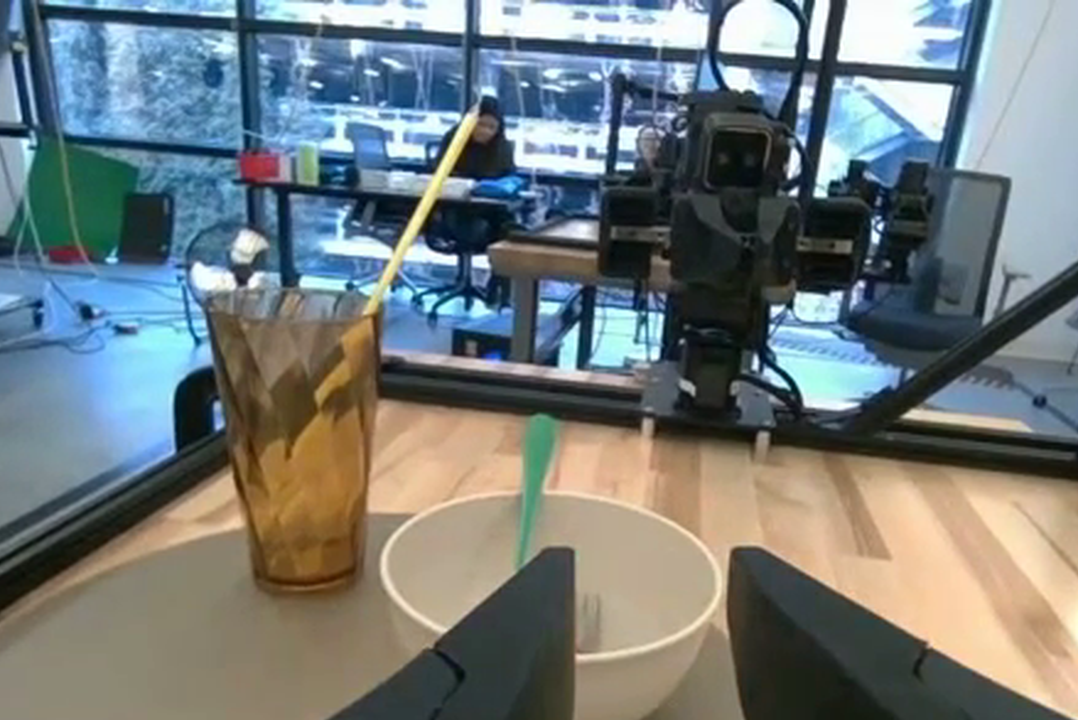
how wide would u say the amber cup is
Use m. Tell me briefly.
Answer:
Edge to edge, the amber cup spans 0.072 m.
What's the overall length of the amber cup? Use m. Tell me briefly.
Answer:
Lengthwise, the amber cup comes in at around 0.166 m.
